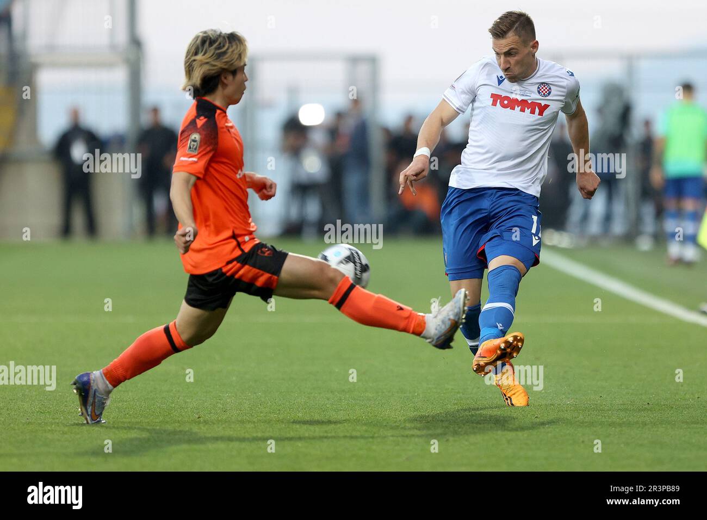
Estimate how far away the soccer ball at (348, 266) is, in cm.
591.4
